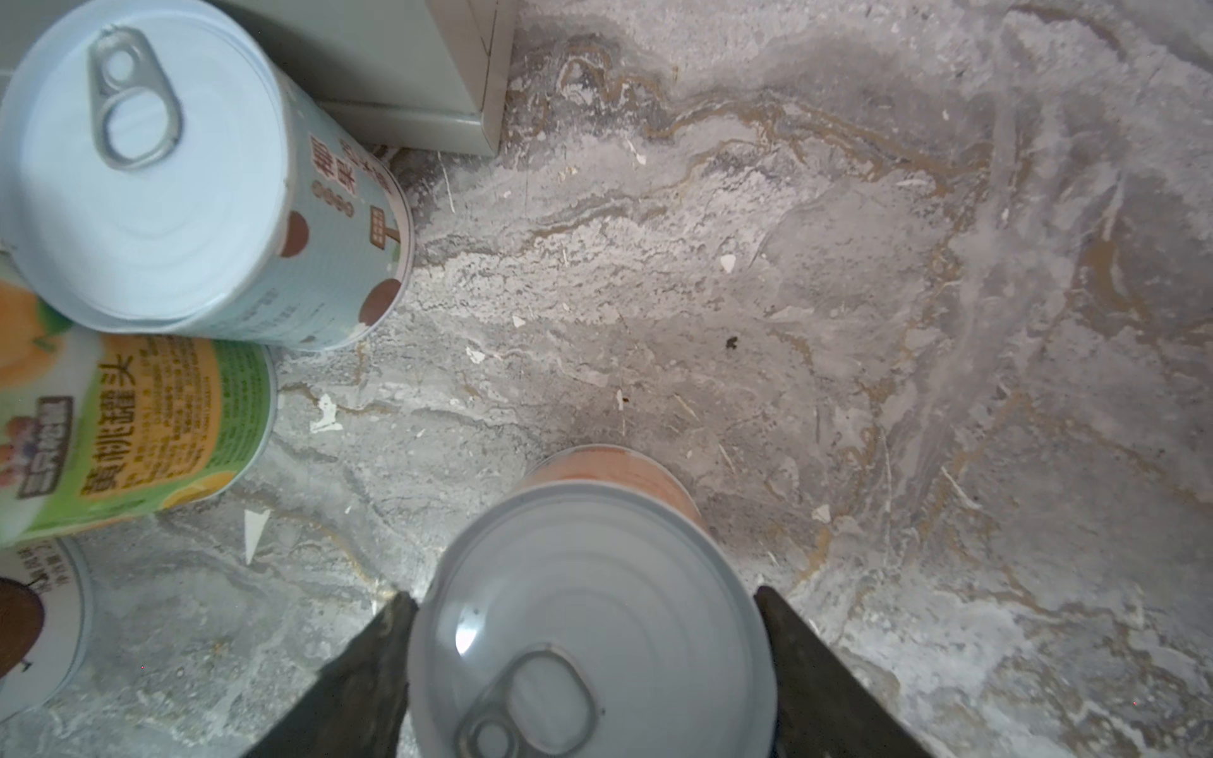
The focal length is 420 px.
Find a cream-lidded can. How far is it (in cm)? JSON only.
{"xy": [136, 419], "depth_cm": 11.2}
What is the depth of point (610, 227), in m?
0.152
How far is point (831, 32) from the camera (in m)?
0.148
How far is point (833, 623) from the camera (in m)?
0.142
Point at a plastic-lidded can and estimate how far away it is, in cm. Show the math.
Location: (587, 643)
Edge pixels: (424, 601), (752, 601)
Span in pixels = 752 − 424 = 328 px
Real span ≈ 6.7 cm
Distance from the camera = focal length × real span / span in pixels = 420 × 6.7 / 328 = 8.6 cm
